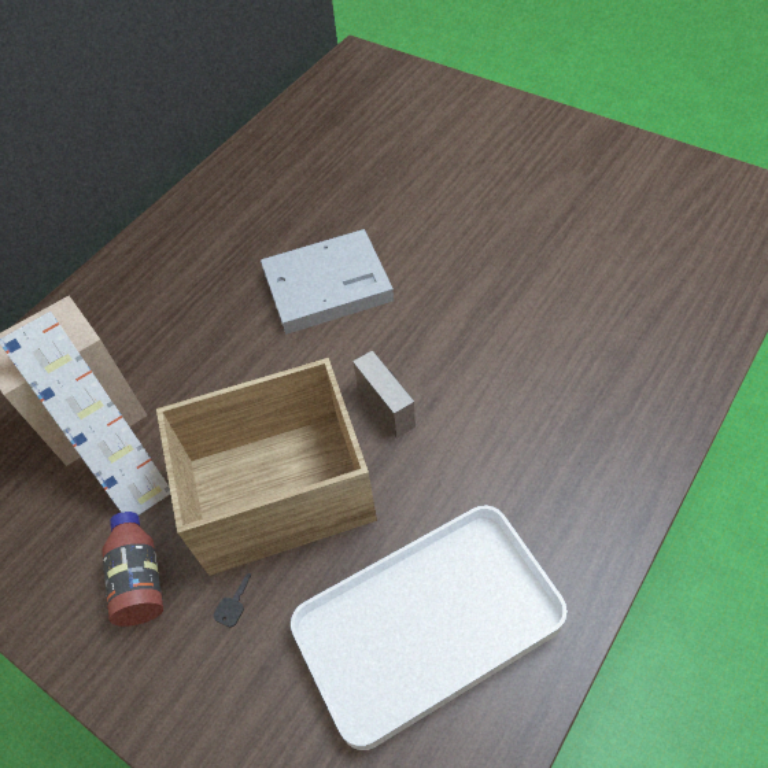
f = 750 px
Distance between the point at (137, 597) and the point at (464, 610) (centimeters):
33
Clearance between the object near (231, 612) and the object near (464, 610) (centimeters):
6
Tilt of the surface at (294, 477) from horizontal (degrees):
0
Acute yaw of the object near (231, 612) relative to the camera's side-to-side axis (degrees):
65
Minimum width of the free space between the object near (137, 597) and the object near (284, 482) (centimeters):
5
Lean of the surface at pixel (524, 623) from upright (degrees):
90
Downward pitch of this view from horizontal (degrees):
55
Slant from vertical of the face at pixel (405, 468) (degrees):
90
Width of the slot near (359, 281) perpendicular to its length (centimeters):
2
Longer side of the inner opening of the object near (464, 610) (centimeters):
24
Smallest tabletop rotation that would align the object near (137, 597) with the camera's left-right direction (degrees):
72
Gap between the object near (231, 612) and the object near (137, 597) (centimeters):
5
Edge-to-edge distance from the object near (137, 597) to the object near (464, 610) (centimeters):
13
